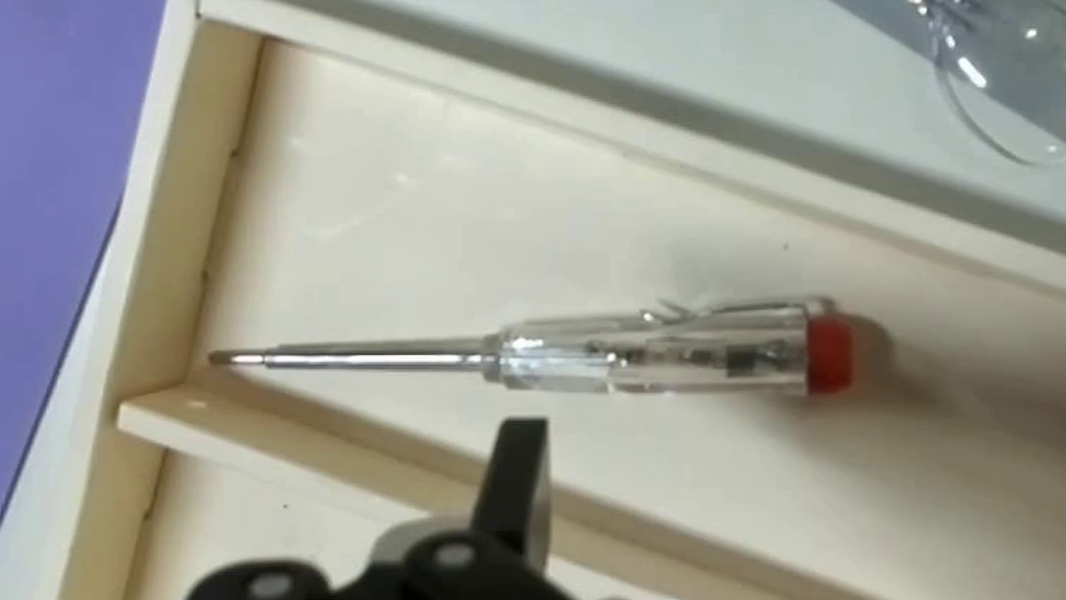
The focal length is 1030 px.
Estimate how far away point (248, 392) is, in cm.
23.5
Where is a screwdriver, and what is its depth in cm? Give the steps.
Position in the image: (534, 358)
Opposite edges: (278, 345), (856, 345)
Apparent size = 856 - 278 = 578 px
Real size: about 12.7 cm
Depth = focal length * real size / apparent size = 1030 * 12.7 / 578 = 22.6 cm
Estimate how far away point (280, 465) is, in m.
0.22
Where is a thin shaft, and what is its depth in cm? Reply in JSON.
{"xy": [365, 355], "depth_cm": 22.9}
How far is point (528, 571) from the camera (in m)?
0.11
